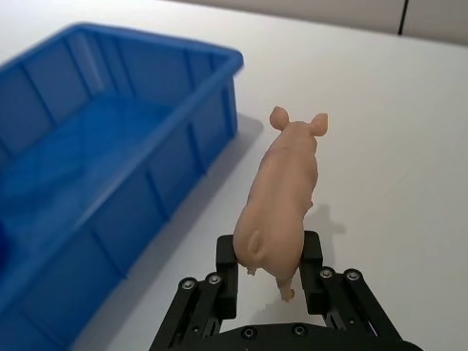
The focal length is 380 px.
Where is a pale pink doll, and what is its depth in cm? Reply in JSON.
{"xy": [287, 181], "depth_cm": 16.5}
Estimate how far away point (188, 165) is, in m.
0.264
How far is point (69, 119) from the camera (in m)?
0.348
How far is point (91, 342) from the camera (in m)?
0.203
